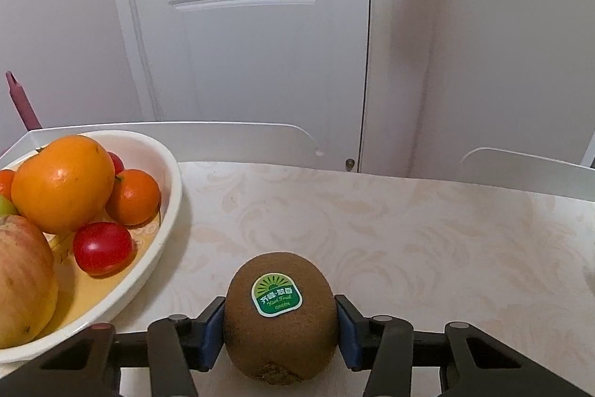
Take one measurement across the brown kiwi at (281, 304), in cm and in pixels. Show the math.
True span ≈ 5.6 cm
Edge pixels: (281, 252), (281, 385)
Span in pixels = 385 - 252 = 133 px
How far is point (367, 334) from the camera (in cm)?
10.5
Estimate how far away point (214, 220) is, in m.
0.223
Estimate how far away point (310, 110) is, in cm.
115.2
